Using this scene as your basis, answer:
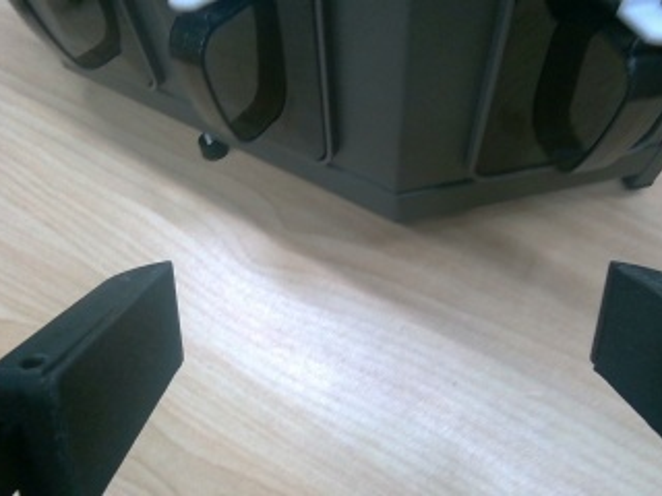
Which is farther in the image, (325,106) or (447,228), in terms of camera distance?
(447,228)

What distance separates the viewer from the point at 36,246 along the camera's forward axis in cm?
22.3

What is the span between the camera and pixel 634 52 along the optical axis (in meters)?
0.113

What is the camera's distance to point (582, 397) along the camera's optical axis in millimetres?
161

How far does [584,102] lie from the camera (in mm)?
133

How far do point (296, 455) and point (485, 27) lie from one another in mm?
150

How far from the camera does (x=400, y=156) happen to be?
0.155 m

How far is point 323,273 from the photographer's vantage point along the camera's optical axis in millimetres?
200

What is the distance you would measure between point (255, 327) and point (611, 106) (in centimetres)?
14.7

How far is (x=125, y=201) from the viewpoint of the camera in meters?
0.233

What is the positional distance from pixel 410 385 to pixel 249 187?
0.413ft

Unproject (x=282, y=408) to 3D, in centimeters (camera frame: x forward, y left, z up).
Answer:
(16.9, 1.8, -6.0)

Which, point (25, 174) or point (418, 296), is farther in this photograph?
point (25, 174)

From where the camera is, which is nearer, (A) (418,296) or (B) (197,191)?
(A) (418,296)

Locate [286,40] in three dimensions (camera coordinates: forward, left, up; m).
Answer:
(0.149, 0.015, 0.069)

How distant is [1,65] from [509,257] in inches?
13.90

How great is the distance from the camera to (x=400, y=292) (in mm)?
192

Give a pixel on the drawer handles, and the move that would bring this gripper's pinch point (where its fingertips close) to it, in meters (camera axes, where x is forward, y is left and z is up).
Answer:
(241, 63), offset (0.037, 0.042, 0.067)
